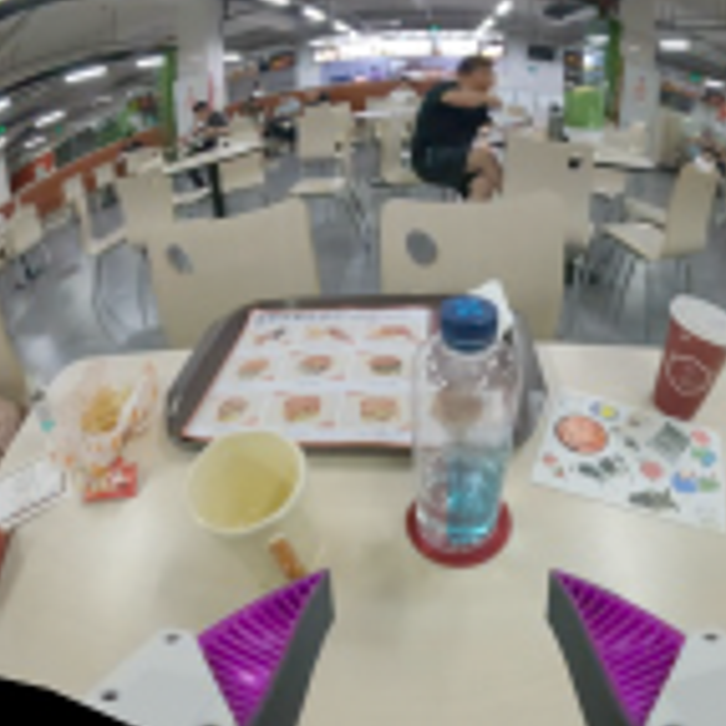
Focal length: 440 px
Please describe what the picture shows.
The picture shows a gripper's purple fingers facing a table set with a tray and drink containers in a dining area, where people are seated in the background.
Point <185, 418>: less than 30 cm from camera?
no
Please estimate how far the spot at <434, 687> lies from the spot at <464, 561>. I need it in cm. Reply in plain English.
Straight line: 11.0 cm.
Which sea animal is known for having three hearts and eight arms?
The octopus.
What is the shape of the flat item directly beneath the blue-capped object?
The flat item is round.
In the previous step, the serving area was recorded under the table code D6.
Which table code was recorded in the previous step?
Table code D6.
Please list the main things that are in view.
A clear bottle, a pale yellow mug, a dark red cup, a tray with a printed paper liner, a sheet of colourful pictures, a red packet, tables and chairs are in view.
